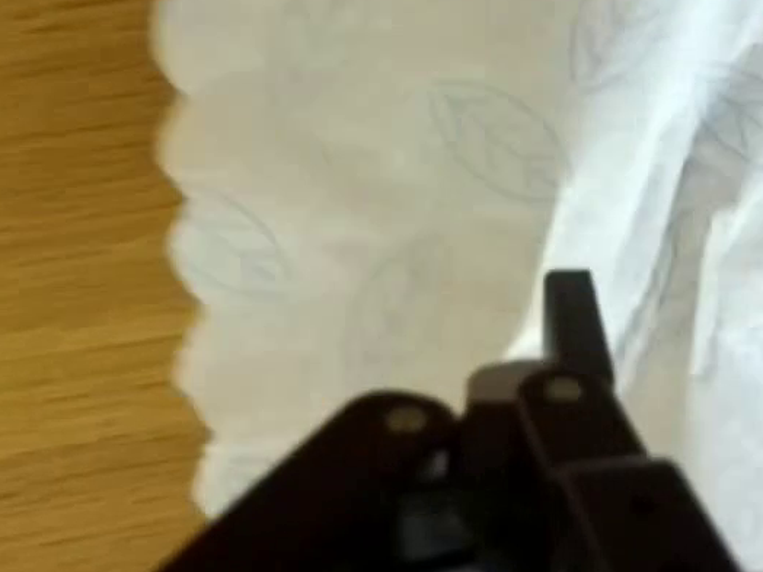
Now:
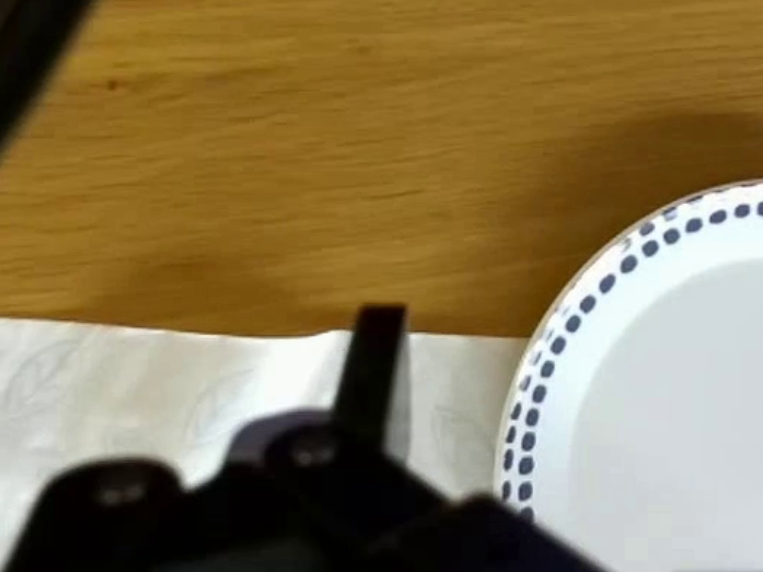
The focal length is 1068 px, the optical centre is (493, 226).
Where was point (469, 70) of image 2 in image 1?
out of view
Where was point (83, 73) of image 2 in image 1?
out of view
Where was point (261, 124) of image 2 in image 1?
out of view
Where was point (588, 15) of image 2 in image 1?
out of view
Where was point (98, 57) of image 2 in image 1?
out of view
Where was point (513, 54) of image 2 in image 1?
out of view
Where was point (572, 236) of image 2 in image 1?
out of view
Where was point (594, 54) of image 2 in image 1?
out of view
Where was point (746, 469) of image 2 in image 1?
out of view
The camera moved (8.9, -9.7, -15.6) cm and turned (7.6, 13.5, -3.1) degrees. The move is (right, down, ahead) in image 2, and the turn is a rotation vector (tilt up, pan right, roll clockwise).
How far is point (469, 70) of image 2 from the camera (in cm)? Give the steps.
Match in image 1: out of view, so can't triangulate
Estimated depth ~ 46.0 cm
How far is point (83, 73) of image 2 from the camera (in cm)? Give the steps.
Match in image 1: out of view, so can't triangulate
Estimated depth ~ 41.9 cm
